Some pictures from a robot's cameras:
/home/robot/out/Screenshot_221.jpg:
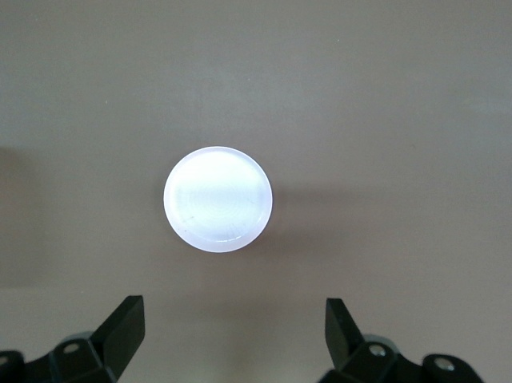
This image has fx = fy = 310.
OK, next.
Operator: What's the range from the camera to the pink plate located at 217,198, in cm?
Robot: 53.9 cm.
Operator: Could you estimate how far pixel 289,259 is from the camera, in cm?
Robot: 56.5 cm.
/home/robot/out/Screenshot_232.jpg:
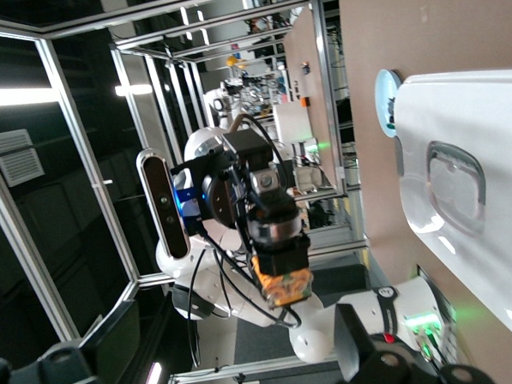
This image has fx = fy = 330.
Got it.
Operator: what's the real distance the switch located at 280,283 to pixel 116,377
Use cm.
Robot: 11.6 cm.
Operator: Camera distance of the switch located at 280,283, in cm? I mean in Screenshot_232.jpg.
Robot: 21.9 cm.
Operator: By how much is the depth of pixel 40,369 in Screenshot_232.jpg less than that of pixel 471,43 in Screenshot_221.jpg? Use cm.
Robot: 40.7 cm.
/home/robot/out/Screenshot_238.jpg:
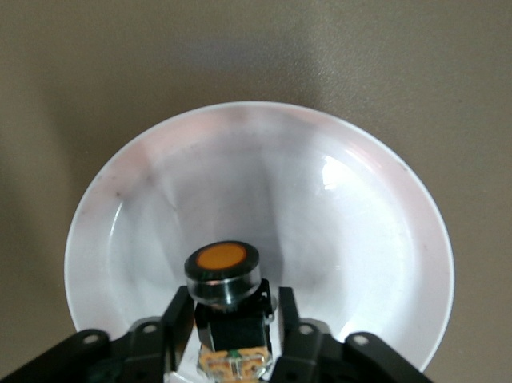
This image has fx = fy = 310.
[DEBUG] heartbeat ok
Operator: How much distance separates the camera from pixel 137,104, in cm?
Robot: 14.4 cm.
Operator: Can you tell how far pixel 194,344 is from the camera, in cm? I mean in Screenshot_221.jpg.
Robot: 58.9 cm.
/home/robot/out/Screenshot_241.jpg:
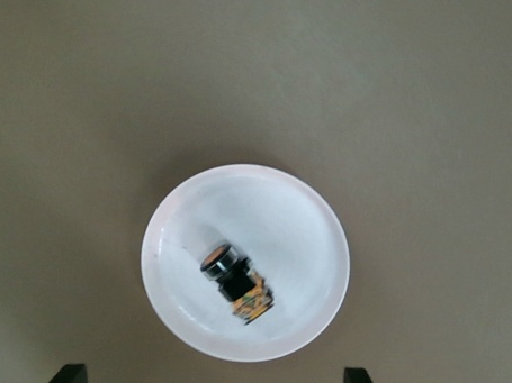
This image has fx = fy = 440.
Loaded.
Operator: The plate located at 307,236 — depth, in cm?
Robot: 38.3 cm.
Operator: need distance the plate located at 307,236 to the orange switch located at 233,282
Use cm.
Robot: 7.7 cm.
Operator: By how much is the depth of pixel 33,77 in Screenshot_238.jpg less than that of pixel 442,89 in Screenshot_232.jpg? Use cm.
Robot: 20.2 cm.
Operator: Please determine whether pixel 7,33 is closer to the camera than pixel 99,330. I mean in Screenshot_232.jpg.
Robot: No.
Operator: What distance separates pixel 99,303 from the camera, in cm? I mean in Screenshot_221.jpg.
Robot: 57.3 cm.
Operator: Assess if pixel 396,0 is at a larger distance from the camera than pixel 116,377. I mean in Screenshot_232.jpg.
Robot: Yes.
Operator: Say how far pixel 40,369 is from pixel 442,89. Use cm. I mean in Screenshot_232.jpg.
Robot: 39.3 cm.
